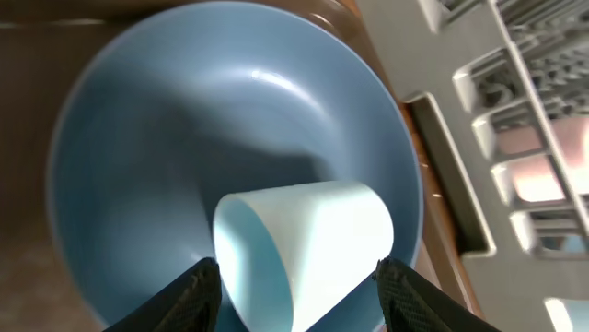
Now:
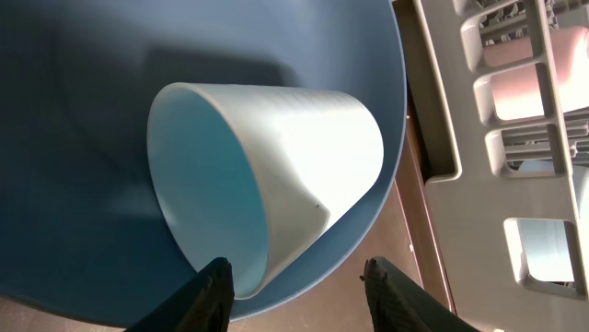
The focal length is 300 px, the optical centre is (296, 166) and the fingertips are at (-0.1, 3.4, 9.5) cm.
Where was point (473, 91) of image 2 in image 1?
[491, 176]
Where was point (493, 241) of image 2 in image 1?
[539, 321]
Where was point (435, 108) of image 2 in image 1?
[462, 190]
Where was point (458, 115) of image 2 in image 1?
[483, 196]
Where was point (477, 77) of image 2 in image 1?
[493, 163]
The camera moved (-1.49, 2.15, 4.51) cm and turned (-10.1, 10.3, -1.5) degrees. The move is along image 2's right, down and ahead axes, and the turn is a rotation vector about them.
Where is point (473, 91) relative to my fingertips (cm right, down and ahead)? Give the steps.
Match in image 1: (491, 176)
Lens distortion: small
Without the rotation = (491, 176) rotated by (10.1, -10.3, 1.5) degrees = (423, 128)
Parallax in x = 423 - 473 = -50 px
Pixels from centre = 423 - 296 = 127 px
Depth = (focal length * move right - pixels from centre * move ahead) / parallax = (300 * (-1.49) - 127 * 4.51) / (-50) = (-447 - 572.77) / (-50) = -1019.77 / (-50) = 20.4 cm
Right of the camera ~ 12.2 cm
Down from the camera ~ -5.1 cm
Offset = (right, down, depth) - fingertips = (12.2, -5.1, 20.4) - (-0.1, 3.4, 9.5) = (12.3, -8.5, 10.9) cm
Would closing now pinch that exact spot? no
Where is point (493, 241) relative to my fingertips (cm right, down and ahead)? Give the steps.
Match in image 1: (539, 321)
Lens distortion: small
Without the rotation = (539, 321) rotated by (10.1, -10.3, 1.5) degrees = (445, 251)
Parallax in x = 445 - 493 = -48 px
Pixels from centre = 445 - 296 = 149 px
Depth = (focal length * move right - pixels from centre * move ahead) / parallax = (300 * (-1.49) - 149 * 4.51) / (-48) = (-447 - 671.99) / (-48) = -1118.99 / (-48) = 23.3 cm
Right of the camera ~ 15.5 cm
Down from the camera ~ 5.9 cm
Offset = (right, down, depth) - fingertips = (15.5, 5.9, 23.3) - (-0.1, 3.4, 9.5) = (15.6, 2.5, 13.8) cm
Would closing now pinch that exact spot? no
